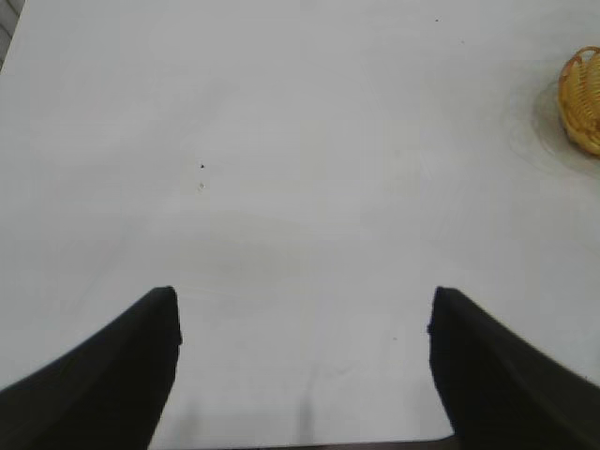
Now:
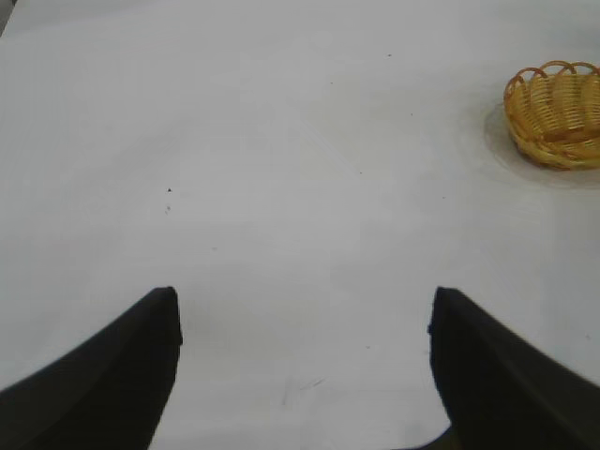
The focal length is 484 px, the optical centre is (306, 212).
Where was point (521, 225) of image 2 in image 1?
[562, 221]
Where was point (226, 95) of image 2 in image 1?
[261, 61]
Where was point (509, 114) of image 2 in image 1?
[562, 100]
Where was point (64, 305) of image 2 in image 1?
[101, 278]
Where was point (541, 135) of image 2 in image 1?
[593, 122]
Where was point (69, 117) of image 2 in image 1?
[103, 81]
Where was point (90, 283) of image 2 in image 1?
[125, 258]
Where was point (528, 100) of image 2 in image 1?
[584, 82]
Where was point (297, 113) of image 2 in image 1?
[335, 85]
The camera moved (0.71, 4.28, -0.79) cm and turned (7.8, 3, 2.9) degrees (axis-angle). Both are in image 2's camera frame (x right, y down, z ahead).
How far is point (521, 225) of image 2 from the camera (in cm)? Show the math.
Same point in image 1: (562, 221)
Lens distortion: small
Corrected for the turn = (562, 221) rotated by (-7.8, -3, -2.9) degrees = (535, 274)
Shift in y = 274 - 225 = 49 px
Pixels from centre = 274 - 212 = 62 px
Depth = (focal length * move down - pixels from centre * move ahead) / shift = (484 * 4.28 - 62 * (-0.79)) / 49 = (2071.52 - (-48.98)) / 49 = 2120.5 / 49 = 43.3 cm
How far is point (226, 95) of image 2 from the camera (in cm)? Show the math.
Same point in image 1: (261, 61)
Lens distortion: small
Corrected for the turn = (261, 61) rotated by (-7.8, -3, -2.9) degrees = (231, 133)
Shift in y = 133 - 95 = 38 px
Pixels from centre = 133 - 212 = -79 px
Depth = (focal length * move down - pixels from centre * move ahead) / shift = (484 * 4.28 - (-79) * (-0.79)) / 38 = (2071.52 - 62.41) / 38 = 2009.11 / 38 = 52.9 cm
